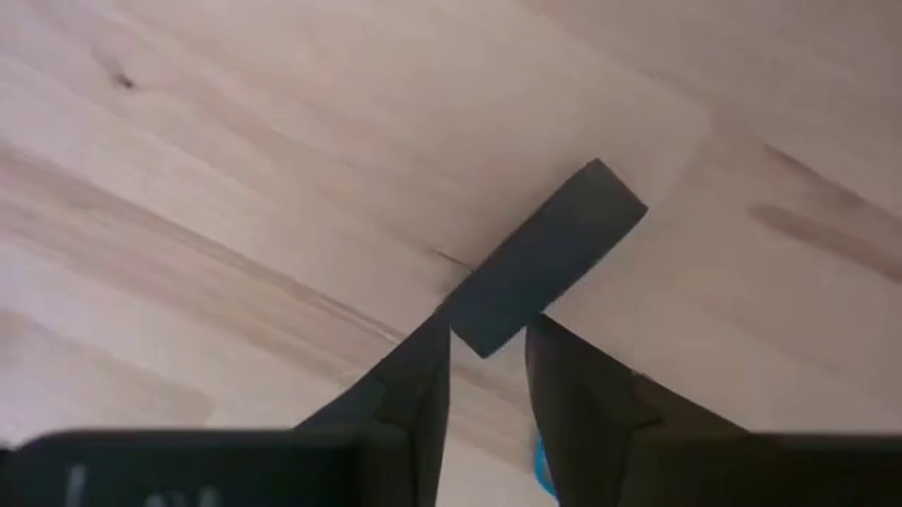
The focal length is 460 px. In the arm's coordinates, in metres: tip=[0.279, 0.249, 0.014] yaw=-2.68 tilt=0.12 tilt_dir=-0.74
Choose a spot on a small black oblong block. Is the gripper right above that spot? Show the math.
Small black oblong block: at (543, 268)
Going straight down, the gripper lands at: (492, 315)
Offset right in the picture ≈ 0.013 m
Offset up in the picture ≈ 0.013 m
Picture right, in the arm's axes = (cos(yaw), sin(yaw)) = (cos(-2.68), sin(-2.68)) = (-0.895, -0.445)
Picture up, in the arm's axes = (-sin(yaw), cos(yaw)) = (0.445, -0.895)
Move = offset right · picture right + offset up · picture up = 0.013 · (-0.895, -0.445) + 0.013 · (0.445, -0.895) = (-0.006, -0.017) m
New position = tip + move = (0.279, 0.249) + (-0.006, -0.017) = (0.273, 0.232) m
Distance to move = √((-0.006)² + (-0.017)²) = 0.018 m
Lined up (within 0.02 m)? 0.018 < 0.02, so yes
